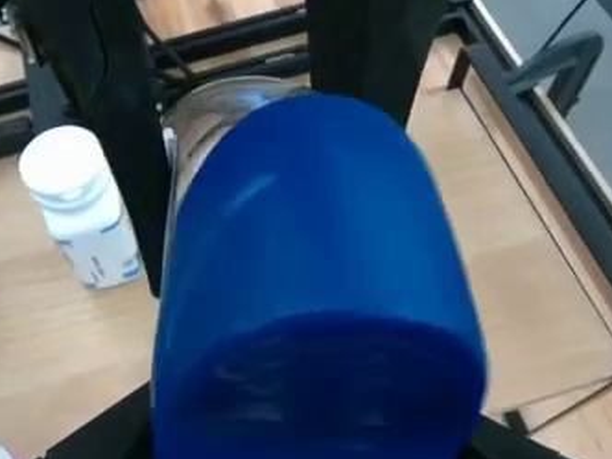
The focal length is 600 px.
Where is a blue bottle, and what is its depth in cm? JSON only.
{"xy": [319, 353], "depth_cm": 6.6}
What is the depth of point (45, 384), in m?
0.317
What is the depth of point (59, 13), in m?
0.089
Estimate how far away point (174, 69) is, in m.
0.587
